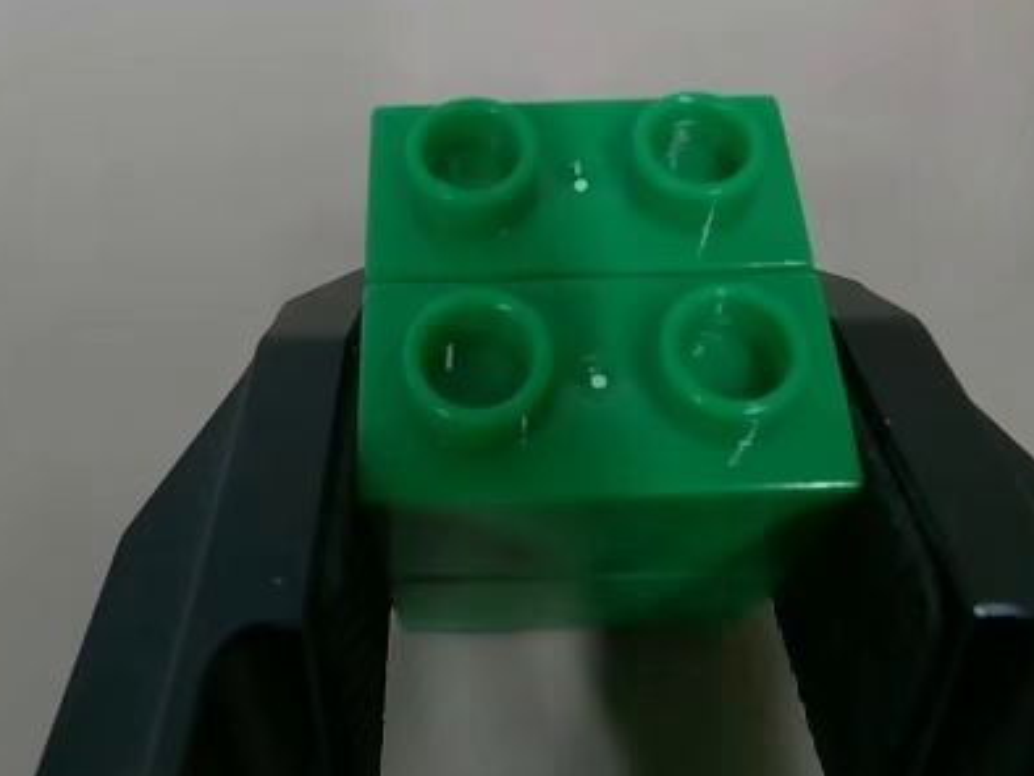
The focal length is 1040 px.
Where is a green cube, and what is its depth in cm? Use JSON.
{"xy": [607, 436], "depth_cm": 6.8}
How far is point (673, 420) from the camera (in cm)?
6.8
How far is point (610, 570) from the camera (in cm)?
7.8
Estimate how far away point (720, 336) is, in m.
0.07
